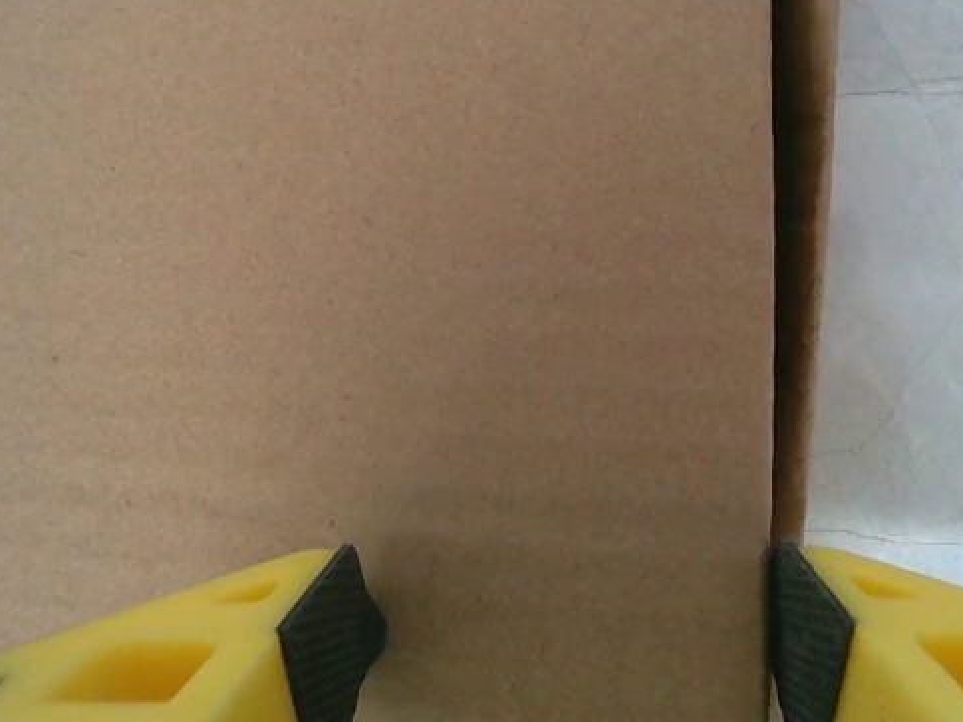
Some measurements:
In the picture from the camera on the wrist, what's the up/down difference between the plain brown cardboard paper box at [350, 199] and the gripper's direction line, in mm? 39 millimeters up
Looking down from my wrist, is the plain brown cardboard paper box off to my left? (yes/no) yes
Determine the axial distance between the fingertips and the plain brown cardboard paper box. Measure in mm. about 27 millimeters
